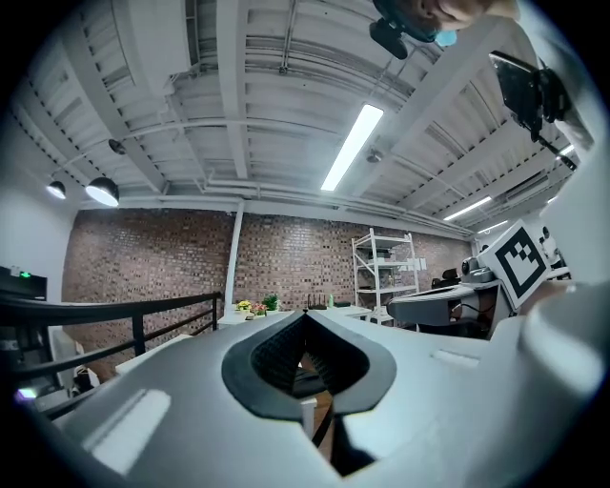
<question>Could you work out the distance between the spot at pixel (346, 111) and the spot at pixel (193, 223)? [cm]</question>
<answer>The distance is about 285.7 centimeters.</answer>
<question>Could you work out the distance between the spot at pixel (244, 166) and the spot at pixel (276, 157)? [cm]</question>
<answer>The distance is about 52.3 centimeters.</answer>
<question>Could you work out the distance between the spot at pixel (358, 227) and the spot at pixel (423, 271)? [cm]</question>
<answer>The distance is about 226.3 centimeters.</answer>
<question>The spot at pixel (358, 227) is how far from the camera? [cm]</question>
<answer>Roughly 295.2 centimeters.</answer>
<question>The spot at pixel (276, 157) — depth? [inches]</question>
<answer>It's about 79.2 inches away.</answer>
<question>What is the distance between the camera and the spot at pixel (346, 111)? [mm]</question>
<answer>Around 1301 millimeters.</answer>
